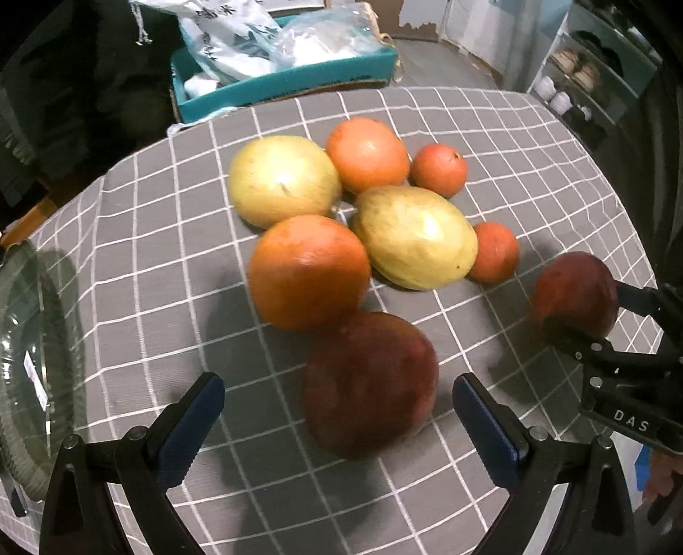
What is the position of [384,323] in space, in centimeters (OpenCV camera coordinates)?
(1.9, 2.0, 12.0)

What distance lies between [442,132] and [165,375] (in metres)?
0.32

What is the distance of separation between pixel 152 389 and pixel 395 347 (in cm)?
15.0

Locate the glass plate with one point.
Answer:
(19, 351)

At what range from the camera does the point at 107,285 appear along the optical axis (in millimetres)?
150

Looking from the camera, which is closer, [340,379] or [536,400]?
[340,379]

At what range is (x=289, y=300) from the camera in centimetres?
12.7

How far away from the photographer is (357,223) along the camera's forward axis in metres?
0.16

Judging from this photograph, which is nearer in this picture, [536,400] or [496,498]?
[496,498]

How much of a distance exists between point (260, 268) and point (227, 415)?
9.3 cm

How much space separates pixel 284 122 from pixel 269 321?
0.592 ft

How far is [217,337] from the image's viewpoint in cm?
16.0

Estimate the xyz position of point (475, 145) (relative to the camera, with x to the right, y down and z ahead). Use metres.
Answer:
(0.144, -0.145, 0.249)

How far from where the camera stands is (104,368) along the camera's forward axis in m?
0.13

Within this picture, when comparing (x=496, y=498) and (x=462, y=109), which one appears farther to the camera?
(x=462, y=109)

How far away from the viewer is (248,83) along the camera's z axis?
11.47 inches

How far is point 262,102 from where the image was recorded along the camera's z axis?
0.33 meters

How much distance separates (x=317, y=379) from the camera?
0.12 metres
